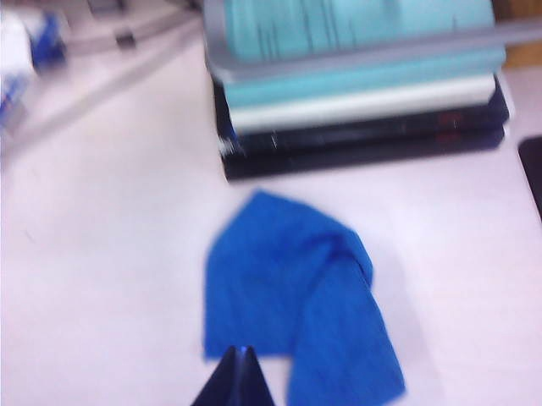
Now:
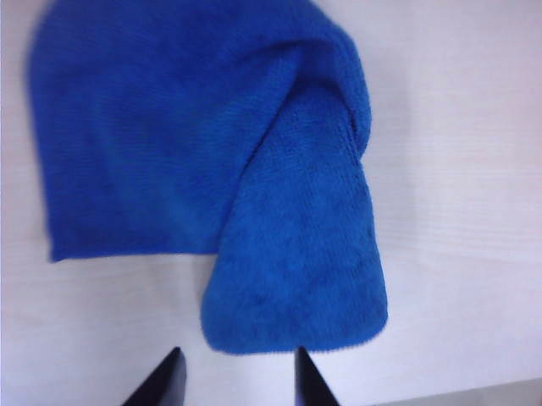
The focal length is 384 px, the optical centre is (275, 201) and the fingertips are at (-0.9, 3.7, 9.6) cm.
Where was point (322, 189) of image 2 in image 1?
[349, 303]
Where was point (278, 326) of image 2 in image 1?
[332, 392]
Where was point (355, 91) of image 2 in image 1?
[360, 255]
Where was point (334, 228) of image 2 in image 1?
[358, 324]
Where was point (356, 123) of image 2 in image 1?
[364, 270]
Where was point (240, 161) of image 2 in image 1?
[306, 293]
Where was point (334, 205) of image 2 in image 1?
[357, 310]
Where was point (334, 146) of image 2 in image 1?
[354, 281]
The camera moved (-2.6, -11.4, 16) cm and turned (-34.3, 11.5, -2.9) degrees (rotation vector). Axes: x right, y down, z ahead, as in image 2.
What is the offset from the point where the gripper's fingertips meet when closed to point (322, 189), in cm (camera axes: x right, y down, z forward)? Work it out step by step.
Match in image 1: (349, 303)
Lens distortion: small
Without the rotation = (349, 303) rotated by (34.3, -11.5, 2.9) degrees = (270, 67)
Shift in y = 67 - 189 = -122 px
Pixels from centre = 67 - 201 = -134 px
Depth = (focal length * move down - pixels from centre * move ahead) / shift = (384 * (-11.4) - (-134) * 16) / (-122) = (-4377.6 - (-2144)) / (-122) = -2233.6 / (-122) = 18.3 cm
Right of the camera = (x - centre x) * depth / focal length = (322 - 275) * 18.3 / 384 = 2.2 cm
Down from the camera = (y - centre y) * depth / focal length = (189 - 201) * 18.3 / 384 = -0.6 cm
Offset = (right, down, depth) - fingertips = (2.2, -0.6, 18.3) - (-0.9, 3.7, 9.6) = (3.1, -4.3, 8.7) cm
Between the fingers? no
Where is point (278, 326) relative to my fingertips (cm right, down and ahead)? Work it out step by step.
Match in image 1: (332, 392)
Lens distortion: small
Without the rotation = (332, 392) rotated by (34.3, -11.5, 2.9) degrees = (247, 147)
Shift in y = 147 - 326 = -179 px
Pixels from centre = 147 - 201 = -54 px
Depth = (focal length * move down - pixels from centre * move ahead) / shift = (384 * (-11.4) - (-54) * 16) / (-179) = (-4377.6 - (-864)) / (-179) = -3513.6 / (-179) = 19.6 cm
Right of the camera = (x - centre x) * depth / focal length = (278 - 275) * 19.6 / 384 = 0.2 cm
Down from the camera = (y - centre y) * depth / focal length = (326 - 201) * 19.6 / 384 = 6.4 cm
Offset = (right, down, depth) - fingertips = (0.2, 6.4, 19.6) - (-0.9, 3.7, 9.6) = (1.1, 2.7, 10.0) cm
Between the fingers? no
